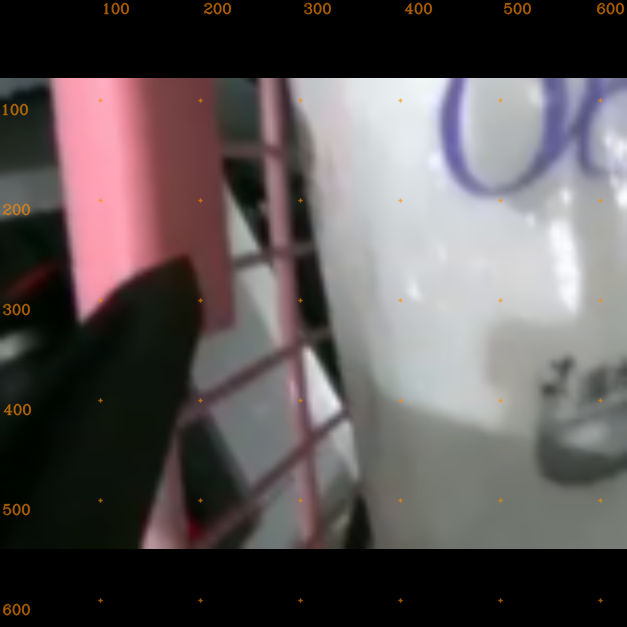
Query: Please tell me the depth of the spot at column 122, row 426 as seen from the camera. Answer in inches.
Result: about 4.1 inches
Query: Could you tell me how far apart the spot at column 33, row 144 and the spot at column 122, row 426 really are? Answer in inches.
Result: about 24.4 inches
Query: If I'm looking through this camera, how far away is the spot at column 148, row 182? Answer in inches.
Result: about 5.5 inches
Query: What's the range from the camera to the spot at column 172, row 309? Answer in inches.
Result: about 4.8 inches
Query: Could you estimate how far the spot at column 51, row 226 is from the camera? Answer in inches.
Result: about 27.6 inches
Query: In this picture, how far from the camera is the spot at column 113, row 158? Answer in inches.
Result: about 5.5 inches
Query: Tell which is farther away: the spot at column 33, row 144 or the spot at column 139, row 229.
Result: the spot at column 33, row 144
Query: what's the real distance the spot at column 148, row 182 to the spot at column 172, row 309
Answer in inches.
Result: about 1.0 inches
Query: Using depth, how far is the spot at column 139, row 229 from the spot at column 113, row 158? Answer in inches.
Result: about 0.4 inches
